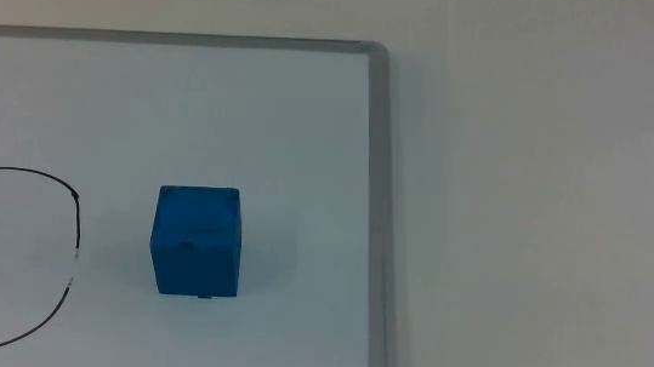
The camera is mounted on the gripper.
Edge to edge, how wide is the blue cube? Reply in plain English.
The true width of the blue cube is 2.1 inches.
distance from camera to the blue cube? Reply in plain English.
The estimated depth of the blue cube from the camera is 16.8 inches.
